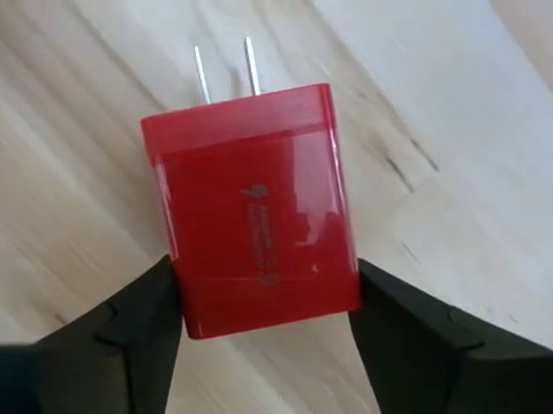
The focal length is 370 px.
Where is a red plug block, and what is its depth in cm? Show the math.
Position in the image: (252, 207)
Edges: (234, 100), (278, 324)
Apparent span = √((278 - 234)² + (324 - 100)²) = 228 px
Actual span ≈ 5.2 cm
Depth = focal length × actual span / apparent span = 370 × 5.2 / 228 = 8.4 cm
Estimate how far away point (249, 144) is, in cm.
8.2
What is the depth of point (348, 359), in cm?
11.7
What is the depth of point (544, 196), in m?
0.116
